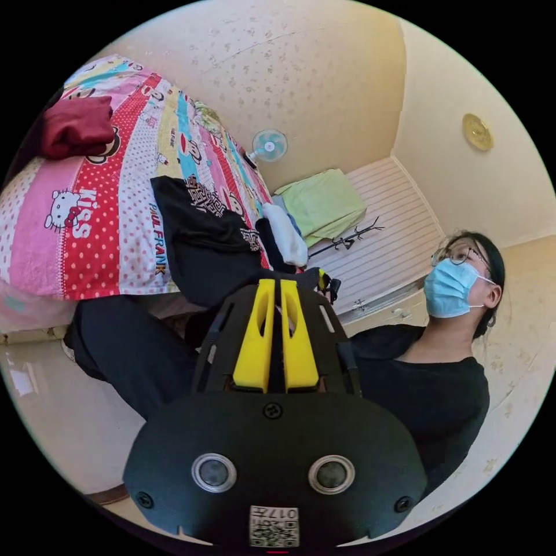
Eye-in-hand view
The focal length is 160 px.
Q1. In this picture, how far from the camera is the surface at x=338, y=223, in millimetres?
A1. 2371 mm

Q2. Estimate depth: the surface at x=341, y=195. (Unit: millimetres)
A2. 2318 mm

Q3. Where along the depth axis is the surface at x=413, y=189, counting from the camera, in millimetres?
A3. 2160 mm

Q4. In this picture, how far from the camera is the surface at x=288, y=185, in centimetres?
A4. 235.8 cm

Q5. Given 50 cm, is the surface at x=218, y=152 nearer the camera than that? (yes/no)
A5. No

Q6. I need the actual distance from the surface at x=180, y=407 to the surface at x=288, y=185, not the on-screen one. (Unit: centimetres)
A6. 281.8 cm

